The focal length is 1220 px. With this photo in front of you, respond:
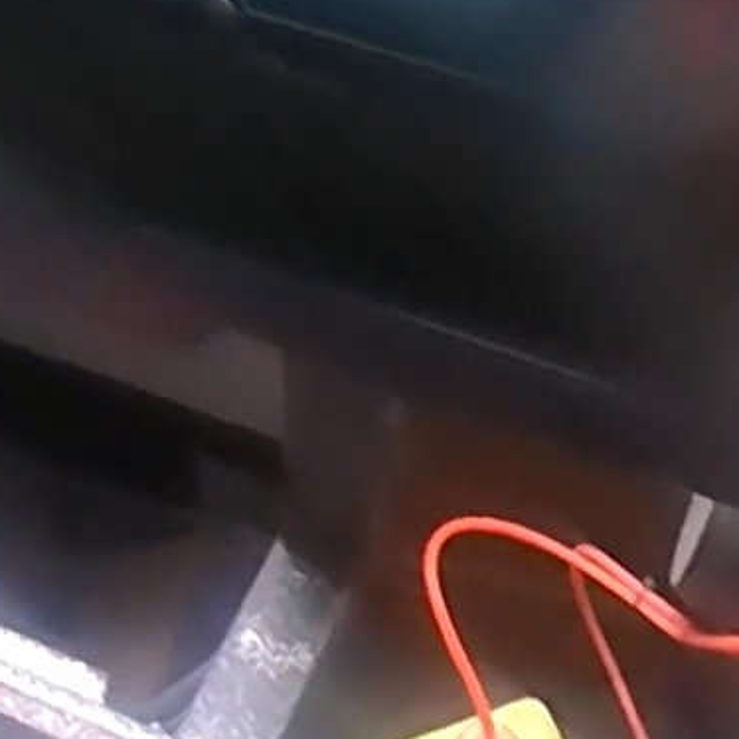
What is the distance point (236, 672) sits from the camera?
0.75m

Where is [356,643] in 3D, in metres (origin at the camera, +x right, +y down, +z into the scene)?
(-0.009, 0.185, 0.834)

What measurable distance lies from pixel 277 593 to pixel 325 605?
0.03 m

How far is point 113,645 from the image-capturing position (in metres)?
1.22

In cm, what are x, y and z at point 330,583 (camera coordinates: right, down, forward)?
(-2.5, 13.8, 79.5)

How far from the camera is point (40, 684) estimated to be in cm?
71.4

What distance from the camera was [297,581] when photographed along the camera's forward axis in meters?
0.79

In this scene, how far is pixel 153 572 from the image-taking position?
1283mm

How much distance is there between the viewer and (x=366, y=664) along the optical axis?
2.808ft

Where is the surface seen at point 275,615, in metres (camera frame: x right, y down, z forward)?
(-0.060, 0.157, 0.784)

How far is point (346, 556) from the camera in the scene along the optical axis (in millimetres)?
791

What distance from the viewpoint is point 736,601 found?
0.57 metres

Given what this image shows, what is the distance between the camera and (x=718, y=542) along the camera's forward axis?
57.4 cm

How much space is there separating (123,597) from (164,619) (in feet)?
0.18

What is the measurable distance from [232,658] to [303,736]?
0.445 feet

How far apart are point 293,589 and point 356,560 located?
4.5 cm
